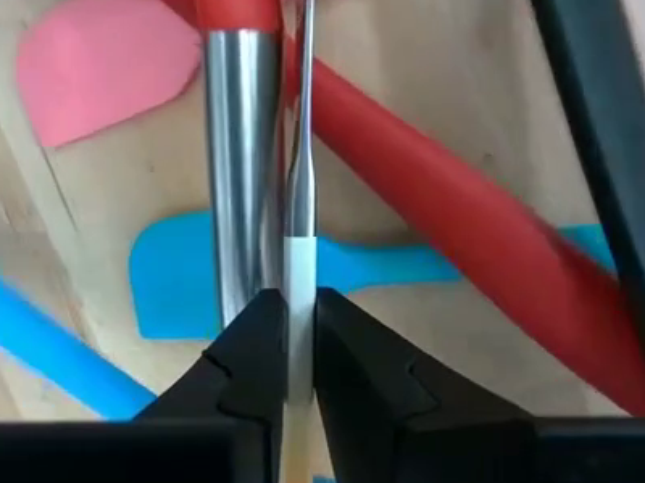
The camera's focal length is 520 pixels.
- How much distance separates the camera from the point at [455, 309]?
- Approximately 14.5 centimeters
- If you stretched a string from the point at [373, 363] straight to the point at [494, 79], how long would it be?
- Approximately 8.8 centimeters
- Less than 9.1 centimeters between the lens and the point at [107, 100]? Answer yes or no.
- No
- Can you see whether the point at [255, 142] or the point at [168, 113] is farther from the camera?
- The point at [168, 113]
